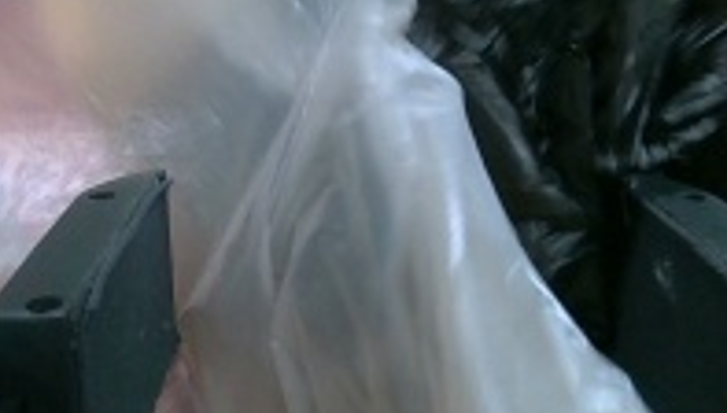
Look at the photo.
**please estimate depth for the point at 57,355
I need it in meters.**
Roughly 0.069 m.

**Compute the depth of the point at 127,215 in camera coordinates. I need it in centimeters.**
Its depth is about 9.0 cm.

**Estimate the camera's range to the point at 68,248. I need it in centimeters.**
It's about 8.2 cm away.

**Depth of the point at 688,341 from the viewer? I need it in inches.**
Close to 3.4 in.

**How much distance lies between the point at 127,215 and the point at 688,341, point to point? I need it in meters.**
My estimate is 0.063 m.

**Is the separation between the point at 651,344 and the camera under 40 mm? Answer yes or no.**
No.

